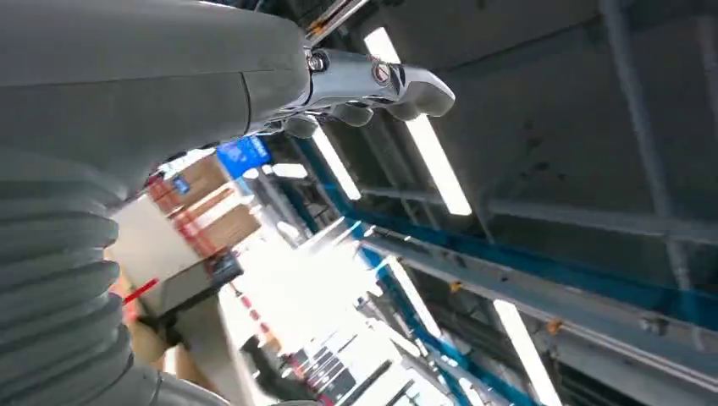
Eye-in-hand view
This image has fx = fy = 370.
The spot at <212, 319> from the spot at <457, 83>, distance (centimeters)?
211.4 centimeters.

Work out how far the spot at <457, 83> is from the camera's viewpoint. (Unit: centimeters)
250.8 centimeters.

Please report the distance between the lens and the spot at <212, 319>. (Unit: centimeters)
124.7 centimeters.

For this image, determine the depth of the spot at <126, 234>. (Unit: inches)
58.0 inches.

